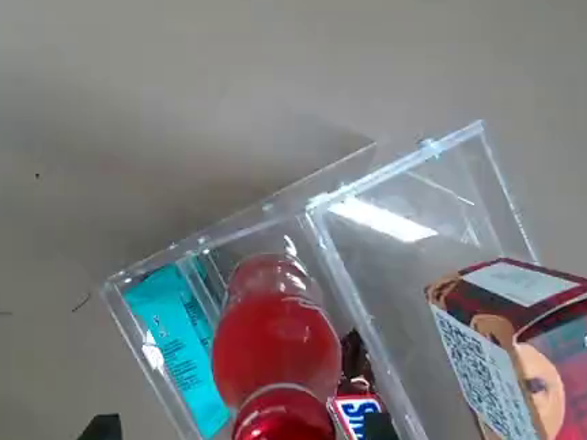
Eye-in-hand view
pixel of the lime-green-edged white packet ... not in view
